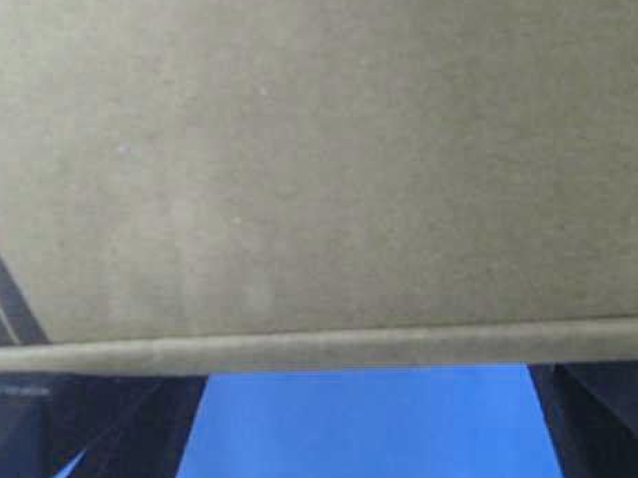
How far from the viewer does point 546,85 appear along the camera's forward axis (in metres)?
0.086

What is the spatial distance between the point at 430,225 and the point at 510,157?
0.011 m

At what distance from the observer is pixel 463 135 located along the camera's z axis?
8.9 cm

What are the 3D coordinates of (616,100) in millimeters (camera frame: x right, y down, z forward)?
(29, -13, 86)

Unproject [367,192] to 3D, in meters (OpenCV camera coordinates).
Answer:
(0.005, -0.005, 0.093)

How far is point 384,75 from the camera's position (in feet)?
0.286

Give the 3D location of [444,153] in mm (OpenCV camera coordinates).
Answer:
(13, -9, 90)

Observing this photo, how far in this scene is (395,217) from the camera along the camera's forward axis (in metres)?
0.094

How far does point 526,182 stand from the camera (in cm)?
9.1

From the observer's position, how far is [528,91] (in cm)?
8.7

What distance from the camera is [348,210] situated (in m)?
0.094

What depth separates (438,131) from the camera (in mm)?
89

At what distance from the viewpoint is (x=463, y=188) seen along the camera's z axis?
3.62 inches
